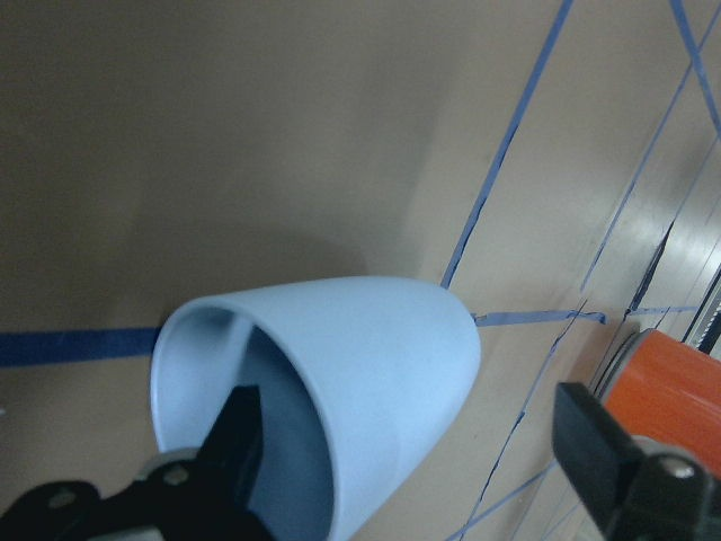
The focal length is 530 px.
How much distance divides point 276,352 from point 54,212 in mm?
91

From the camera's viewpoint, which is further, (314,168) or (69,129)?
(314,168)

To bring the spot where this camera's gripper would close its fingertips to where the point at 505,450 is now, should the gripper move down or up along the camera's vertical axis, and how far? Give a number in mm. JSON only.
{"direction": "down", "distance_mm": 139}

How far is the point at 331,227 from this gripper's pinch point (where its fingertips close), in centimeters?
7.4

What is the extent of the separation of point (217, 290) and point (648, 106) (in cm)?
36.6

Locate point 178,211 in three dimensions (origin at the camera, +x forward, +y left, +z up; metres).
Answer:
(0.152, 0.055, 0.016)

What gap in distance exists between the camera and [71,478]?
164mm

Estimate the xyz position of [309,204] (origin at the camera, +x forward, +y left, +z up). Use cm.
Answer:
(18.8, 2.2, 2.3)

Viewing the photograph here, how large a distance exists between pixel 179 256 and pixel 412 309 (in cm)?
7.5

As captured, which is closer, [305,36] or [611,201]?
[305,36]

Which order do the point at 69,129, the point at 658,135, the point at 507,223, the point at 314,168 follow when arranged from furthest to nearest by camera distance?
1. the point at 658,135
2. the point at 507,223
3. the point at 314,168
4. the point at 69,129

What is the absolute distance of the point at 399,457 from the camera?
5.85 inches

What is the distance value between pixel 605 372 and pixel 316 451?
630mm

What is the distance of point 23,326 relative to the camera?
0.439ft

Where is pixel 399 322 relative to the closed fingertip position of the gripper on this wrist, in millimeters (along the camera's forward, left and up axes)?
(4, 2, 22)

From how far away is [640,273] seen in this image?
61.1 centimetres

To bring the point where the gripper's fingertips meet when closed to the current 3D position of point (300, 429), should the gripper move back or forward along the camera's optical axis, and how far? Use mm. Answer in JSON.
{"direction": "forward", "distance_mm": 32}

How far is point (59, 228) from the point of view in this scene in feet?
0.428

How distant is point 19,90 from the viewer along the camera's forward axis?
11.3 cm

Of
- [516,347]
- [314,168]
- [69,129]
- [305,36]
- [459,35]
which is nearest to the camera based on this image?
[69,129]

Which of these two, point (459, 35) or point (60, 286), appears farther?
point (459, 35)

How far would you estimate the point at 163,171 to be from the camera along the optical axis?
14.4 cm

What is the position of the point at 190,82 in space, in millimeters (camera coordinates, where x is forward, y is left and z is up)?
(139, 47, 49)

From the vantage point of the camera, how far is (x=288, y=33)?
0.154 metres

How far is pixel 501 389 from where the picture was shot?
42.8 cm

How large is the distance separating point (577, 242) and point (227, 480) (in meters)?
0.361

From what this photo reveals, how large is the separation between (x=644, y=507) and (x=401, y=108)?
15.7 centimetres
